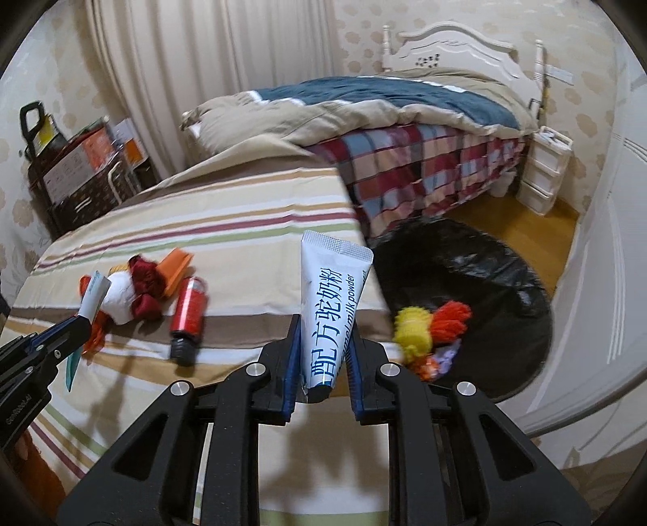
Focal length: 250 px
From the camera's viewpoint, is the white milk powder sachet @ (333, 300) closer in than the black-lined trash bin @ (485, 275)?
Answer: yes
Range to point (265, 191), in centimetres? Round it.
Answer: approx. 31 centimetres
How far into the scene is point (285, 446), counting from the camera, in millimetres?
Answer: approx. 110 millimetres
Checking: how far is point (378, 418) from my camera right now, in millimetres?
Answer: approx. 65 millimetres
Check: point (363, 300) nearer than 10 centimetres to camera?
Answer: no
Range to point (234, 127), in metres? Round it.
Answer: approx. 0.48 metres
